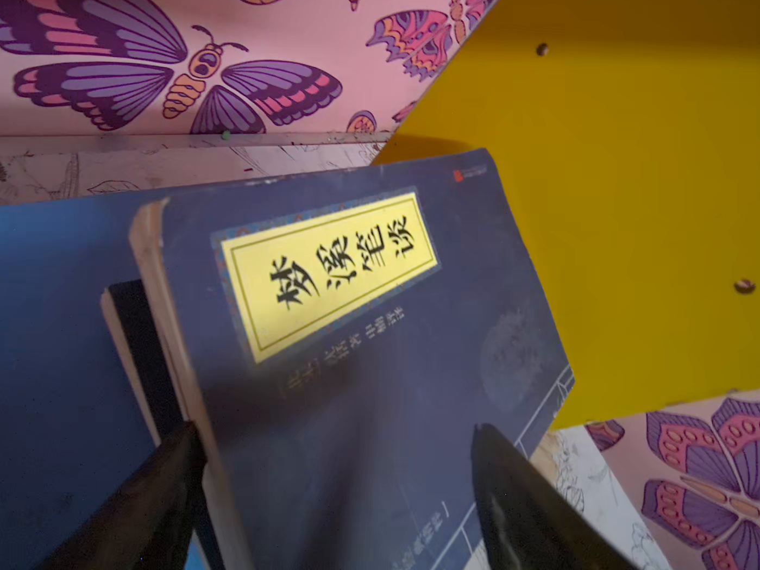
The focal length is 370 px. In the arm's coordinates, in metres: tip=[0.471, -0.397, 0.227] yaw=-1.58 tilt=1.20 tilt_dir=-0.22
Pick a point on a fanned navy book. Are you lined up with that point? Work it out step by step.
Fanned navy book: at (351, 313)
Where the gripper would land if lowered vertically: (320, 453)
Offset right in the picture: about 0.007 m
Offset up in the picture: about 0.037 m
Picture right, in the arm's axes = (cos(yaw), sin(yaw)) = (cos(-1.58), sin(-1.58)) = (-0.009, -1.000)
Picture up, in the arm's axes = (-sin(yaw), cos(yaw)) = (1.000, -0.009)
Move = offset right * picture right + offset up * picture up = 0.007 * (-0.009, -1.000) + 0.037 * (1.000, -0.009) = (0.037, -0.007) m
Goal = tip + move = (0.471, -0.397) + (0.037, -0.007) = (0.508, -0.404) m
Distance to move = sqrt(0.037^2 + (-0.007)^2) = 0.038 m
Lined up (within 0.02 m)? 0.038 >= 0.02, so no
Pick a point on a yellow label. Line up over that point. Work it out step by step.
Yellow label: at (307, 269)
Where the gripper would land if lowered vertically: (320, 453)
Offset right in the picture: about -0.012 m
Offset up in the picture: about 0.043 m
Picture right, in the arm's axes = (cos(yaw), sin(yaw)) = (cos(-1.58), sin(-1.58)) = (-0.009, -1.000)
Picture up, in the arm's axes = (-sin(yaw), cos(yaw)) = (1.000, -0.009)
Move = offset right * picture right + offset up * picture up = -0.012 * (-0.009, -1.000) + 0.043 * (1.000, -0.009) = (0.043, 0.012) m
Goal = tip + move = (0.471, -0.397) + (0.043, 0.012) = (0.514, -0.385) m
Distance to move = sqrt(0.043^2 + 0.012^2) = 0.045 m
Lined up before the move (within 0.02 m)? 0.045 >= 0.02, so no
